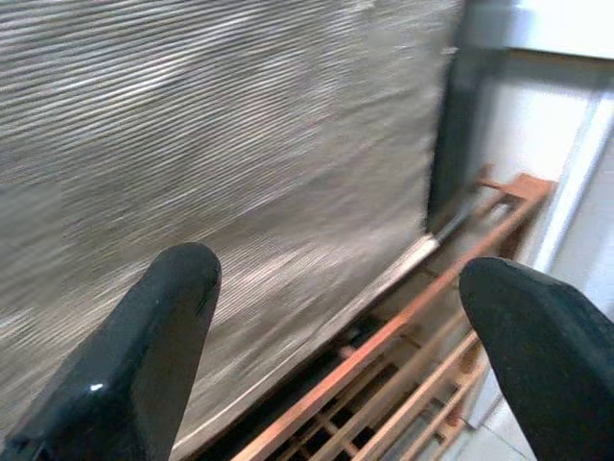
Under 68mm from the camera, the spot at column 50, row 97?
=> no
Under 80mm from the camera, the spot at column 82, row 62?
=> no
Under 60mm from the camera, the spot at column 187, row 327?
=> no
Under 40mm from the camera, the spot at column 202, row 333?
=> no
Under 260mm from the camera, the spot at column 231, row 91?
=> yes
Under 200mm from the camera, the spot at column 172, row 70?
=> yes
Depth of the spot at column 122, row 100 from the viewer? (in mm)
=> approx. 117mm
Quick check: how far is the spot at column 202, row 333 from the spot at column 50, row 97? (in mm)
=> approx. 76mm
